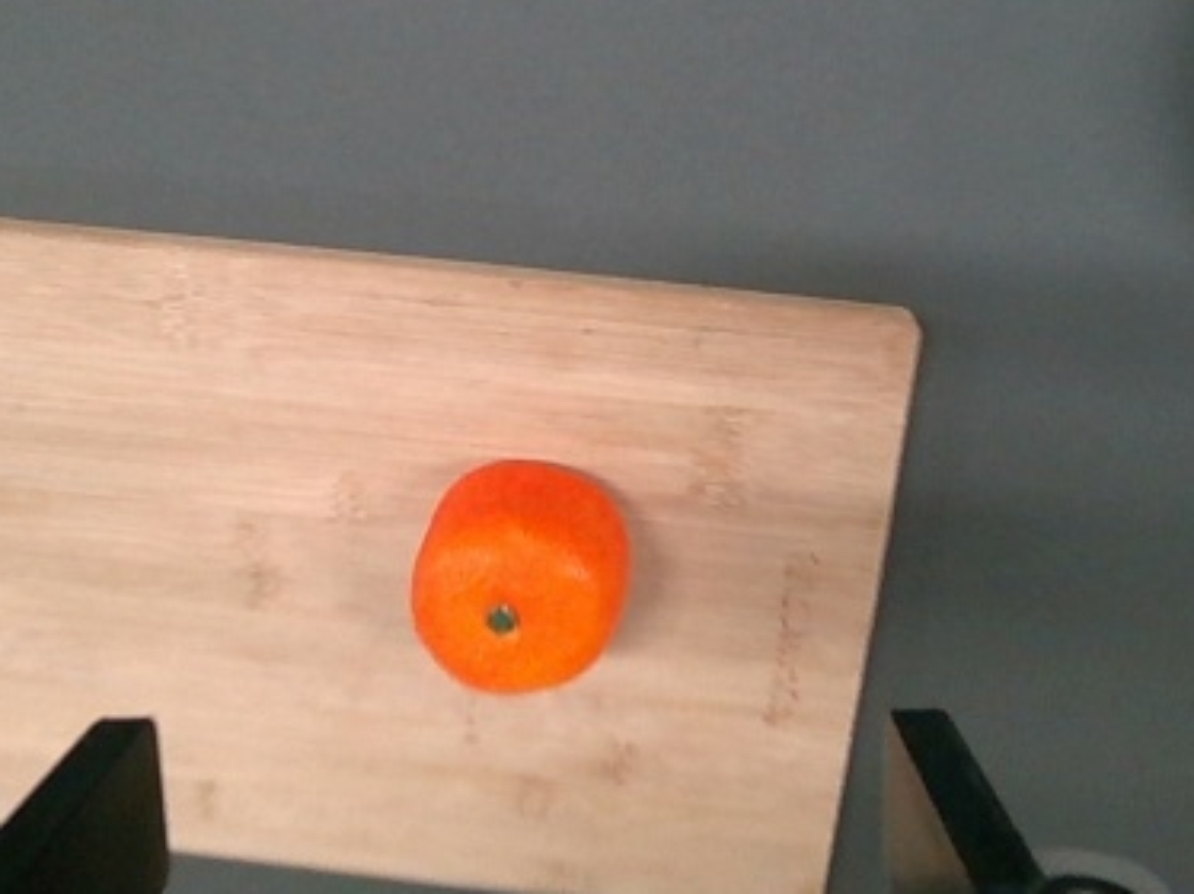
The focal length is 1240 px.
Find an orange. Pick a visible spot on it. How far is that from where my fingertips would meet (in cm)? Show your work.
Where the fingertips would meet: pixel (529, 794), depth ≈ 16.4 cm
Orange: pixel (521, 569), depth ≈ 36.2 cm
Forward = object depth − fingertip depth = 36.2 − 16.4 = 19.8 cm
Right of the fingertips ≈ -1.4 cm
Down from the fingertips ≈ 0.9 cm
Distance = √(forward² + right² + down²) = √(19.8² + (-1.4)² + 0.9²) = 19.9 cm
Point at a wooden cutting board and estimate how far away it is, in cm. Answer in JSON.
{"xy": [196, 442], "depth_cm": 41.9}
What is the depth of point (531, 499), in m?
0.383
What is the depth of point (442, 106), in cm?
39.0
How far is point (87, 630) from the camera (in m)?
0.445
